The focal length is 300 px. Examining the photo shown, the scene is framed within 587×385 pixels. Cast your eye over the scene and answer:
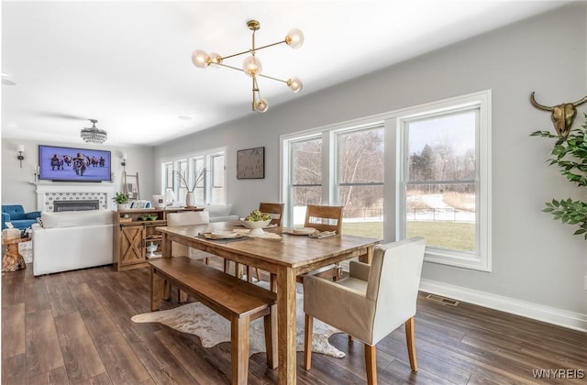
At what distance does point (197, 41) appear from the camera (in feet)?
9.87

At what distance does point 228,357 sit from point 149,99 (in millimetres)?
3986

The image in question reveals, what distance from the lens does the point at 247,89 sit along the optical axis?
4.30 m

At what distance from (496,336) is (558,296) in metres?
0.71

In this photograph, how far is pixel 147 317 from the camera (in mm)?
2723

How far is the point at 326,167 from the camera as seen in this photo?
170 inches

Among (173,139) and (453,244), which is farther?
(173,139)

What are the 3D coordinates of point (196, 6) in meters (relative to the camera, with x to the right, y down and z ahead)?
(-0.79, -1.52, 2.50)

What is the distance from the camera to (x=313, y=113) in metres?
4.47

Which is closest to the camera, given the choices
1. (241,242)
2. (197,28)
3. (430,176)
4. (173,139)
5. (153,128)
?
(241,242)

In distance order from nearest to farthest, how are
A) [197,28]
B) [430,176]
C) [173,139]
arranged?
[197,28], [430,176], [173,139]

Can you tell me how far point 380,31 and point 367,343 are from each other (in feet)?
8.64

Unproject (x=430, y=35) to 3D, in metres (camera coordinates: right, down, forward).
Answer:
(1.31, -1.51, 2.92)

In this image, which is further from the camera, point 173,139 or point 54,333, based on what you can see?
point 173,139

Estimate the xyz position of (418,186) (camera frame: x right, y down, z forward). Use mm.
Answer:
(1431, -68, 3484)

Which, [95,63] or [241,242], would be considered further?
[95,63]

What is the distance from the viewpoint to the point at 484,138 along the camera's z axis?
2.92 meters

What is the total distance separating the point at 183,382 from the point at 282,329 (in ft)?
2.43

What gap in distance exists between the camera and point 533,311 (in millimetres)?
2686

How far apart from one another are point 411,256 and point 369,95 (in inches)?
99.7

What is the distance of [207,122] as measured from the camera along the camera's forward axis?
6.15 metres

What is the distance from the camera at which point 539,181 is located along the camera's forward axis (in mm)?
2646

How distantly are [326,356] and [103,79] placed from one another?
13.4 feet
